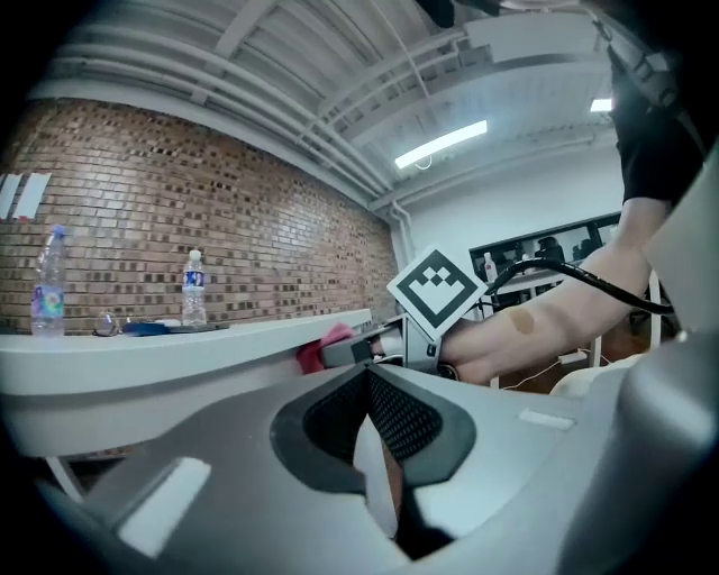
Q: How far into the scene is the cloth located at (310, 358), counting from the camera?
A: 19.4 centimetres
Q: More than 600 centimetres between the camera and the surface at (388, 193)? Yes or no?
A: no
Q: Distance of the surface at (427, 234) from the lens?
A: 299.5 centimetres
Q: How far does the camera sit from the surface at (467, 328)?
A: 14.0 centimetres
